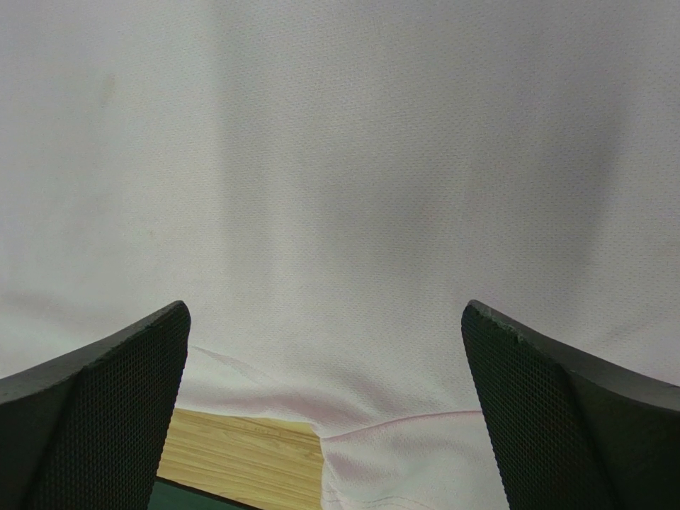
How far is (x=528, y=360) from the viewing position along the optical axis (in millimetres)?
101

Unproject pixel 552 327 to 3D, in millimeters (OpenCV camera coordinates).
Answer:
(83, 28, 180)

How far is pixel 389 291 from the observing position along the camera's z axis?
0.649 ft

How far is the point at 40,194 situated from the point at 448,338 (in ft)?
0.747

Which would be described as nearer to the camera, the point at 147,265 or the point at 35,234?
the point at 147,265

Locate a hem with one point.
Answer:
(392, 503)

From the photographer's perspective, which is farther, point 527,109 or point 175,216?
point 175,216

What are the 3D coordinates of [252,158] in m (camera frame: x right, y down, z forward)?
(-0.038, -0.042, 0.197)

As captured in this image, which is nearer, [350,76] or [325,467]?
[350,76]

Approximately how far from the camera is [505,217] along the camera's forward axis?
0.172 m

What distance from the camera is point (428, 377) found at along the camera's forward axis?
0.207 metres

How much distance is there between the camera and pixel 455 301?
0.190 meters

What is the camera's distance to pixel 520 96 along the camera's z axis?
0.512 ft

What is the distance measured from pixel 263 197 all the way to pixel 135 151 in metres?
0.070

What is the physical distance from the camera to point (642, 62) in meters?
0.142

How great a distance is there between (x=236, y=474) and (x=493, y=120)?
0.242m

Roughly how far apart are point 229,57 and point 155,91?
0.135ft

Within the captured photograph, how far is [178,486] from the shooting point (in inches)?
11.67
